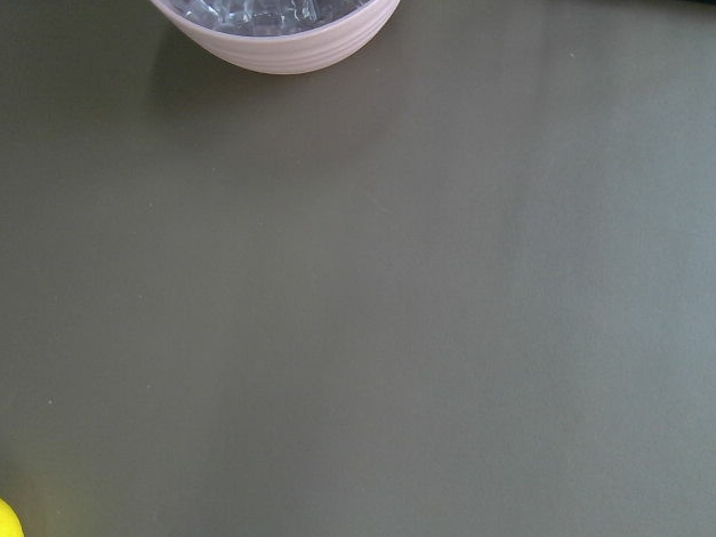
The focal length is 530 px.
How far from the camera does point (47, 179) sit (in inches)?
15.89

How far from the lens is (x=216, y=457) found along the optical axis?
354mm

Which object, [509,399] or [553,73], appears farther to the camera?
[553,73]

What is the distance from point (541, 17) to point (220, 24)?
0.24 meters

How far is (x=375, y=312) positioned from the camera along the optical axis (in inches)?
14.43

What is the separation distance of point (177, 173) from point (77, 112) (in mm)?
100

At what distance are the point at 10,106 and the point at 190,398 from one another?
277 millimetres

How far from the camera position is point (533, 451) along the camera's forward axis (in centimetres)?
34.1

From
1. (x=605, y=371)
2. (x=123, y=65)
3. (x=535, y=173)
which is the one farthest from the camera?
(x=123, y=65)

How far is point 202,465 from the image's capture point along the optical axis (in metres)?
0.35

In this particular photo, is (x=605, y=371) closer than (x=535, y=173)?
Yes

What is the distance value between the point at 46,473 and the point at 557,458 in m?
0.34

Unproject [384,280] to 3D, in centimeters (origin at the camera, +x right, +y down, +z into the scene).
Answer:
(1.8, 0.8, 37.1)

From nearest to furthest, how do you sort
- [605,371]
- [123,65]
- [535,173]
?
[605,371]
[535,173]
[123,65]

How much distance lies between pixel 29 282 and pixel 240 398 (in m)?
0.18

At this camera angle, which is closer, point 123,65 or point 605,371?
point 605,371

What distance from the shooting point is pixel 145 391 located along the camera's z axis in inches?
14.41

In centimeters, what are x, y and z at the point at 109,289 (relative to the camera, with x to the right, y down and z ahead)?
(-18.0, 1.5, 38.3)

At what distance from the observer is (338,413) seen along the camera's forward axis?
1.163 feet

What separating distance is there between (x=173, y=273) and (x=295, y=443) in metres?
0.15

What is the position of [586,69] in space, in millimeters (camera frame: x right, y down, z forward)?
(170, -149, 393)

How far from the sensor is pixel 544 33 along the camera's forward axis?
15.77 inches

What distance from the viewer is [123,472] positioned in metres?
0.36
